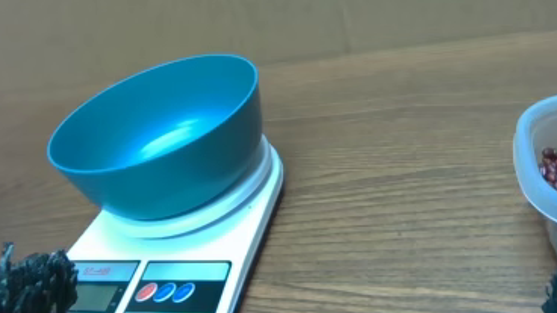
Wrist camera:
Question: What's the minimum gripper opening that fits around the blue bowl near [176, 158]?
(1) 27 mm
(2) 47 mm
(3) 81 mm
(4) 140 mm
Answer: 4

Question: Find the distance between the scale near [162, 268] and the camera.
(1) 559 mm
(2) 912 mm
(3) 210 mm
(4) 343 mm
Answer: 4

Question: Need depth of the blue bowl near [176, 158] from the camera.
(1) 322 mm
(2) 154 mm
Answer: 1

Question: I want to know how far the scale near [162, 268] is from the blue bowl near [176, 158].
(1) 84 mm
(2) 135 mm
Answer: 1

